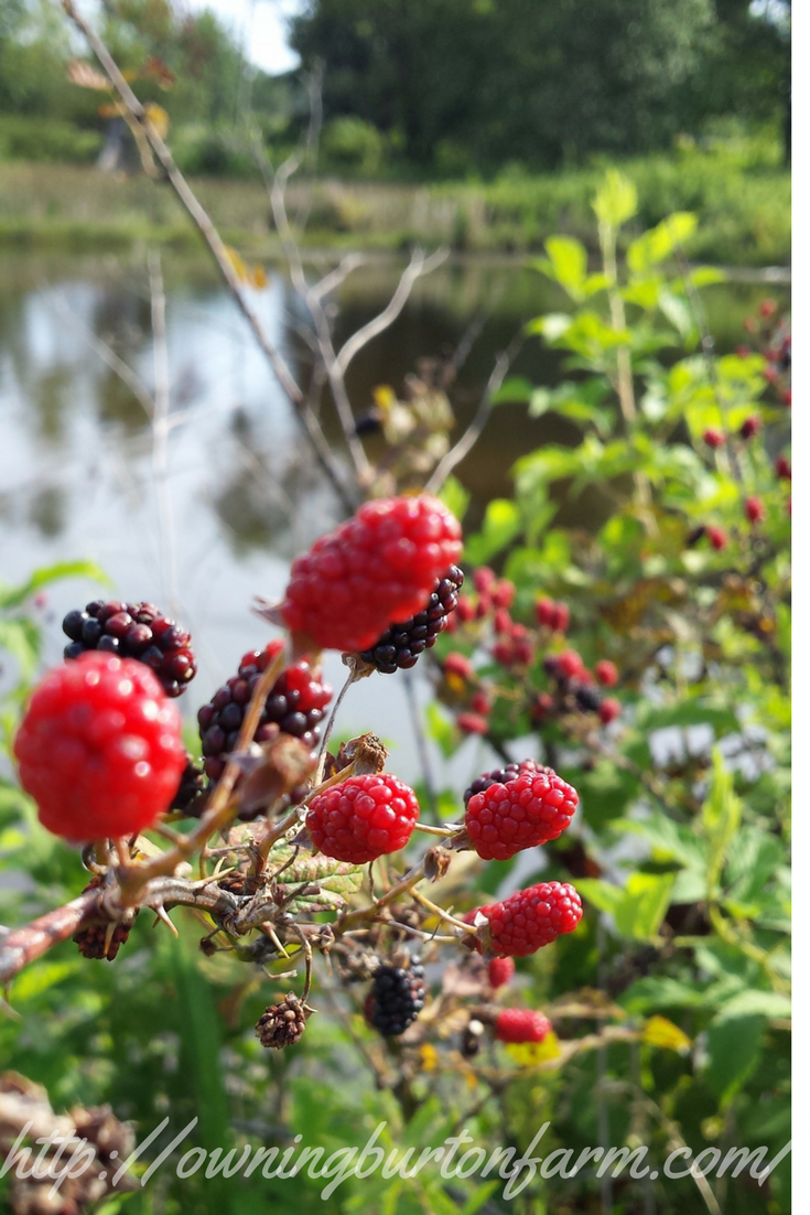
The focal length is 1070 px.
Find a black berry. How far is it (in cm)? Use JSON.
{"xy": [133, 640], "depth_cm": 13.0}
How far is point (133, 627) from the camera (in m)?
0.13
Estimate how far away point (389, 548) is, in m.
0.09
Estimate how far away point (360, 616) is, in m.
0.09
